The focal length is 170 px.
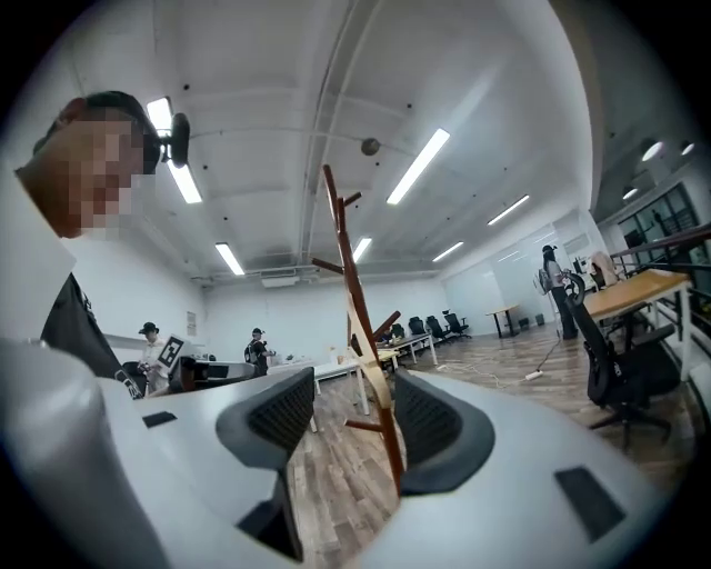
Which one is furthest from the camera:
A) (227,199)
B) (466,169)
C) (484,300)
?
(484,300)

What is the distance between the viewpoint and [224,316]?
3740 mm

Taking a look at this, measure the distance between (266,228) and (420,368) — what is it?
14.350 ft

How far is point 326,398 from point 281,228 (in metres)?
3.426

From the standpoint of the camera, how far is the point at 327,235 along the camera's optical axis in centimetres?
391.4

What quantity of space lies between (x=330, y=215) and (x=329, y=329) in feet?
9.664

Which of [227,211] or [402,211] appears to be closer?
[227,211]

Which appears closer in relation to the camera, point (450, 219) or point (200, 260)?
point (200, 260)

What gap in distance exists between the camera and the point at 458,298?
5.524m

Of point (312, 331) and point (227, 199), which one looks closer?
point (227, 199)

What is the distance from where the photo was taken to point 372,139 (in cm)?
135.3

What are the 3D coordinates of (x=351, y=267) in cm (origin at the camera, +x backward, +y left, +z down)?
(-41.5, 1.0, -4.2)

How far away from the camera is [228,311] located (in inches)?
149.85

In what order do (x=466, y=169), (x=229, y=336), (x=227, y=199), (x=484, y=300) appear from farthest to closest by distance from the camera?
(x=484, y=300) → (x=229, y=336) → (x=466, y=169) → (x=227, y=199)

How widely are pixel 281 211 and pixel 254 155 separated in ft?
3.715

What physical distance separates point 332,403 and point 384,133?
168.90 inches

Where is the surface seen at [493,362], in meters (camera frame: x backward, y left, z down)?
(-2.250, -2.375, 1.352)

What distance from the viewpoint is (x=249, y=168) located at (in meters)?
1.782

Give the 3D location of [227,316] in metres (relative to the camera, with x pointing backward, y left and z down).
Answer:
(-3.760, 3.384, 0.840)

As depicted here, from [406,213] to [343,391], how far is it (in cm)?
427.2

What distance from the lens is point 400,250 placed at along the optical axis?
5.819m

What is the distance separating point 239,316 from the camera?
3.876 metres

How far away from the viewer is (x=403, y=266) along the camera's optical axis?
5.661 metres
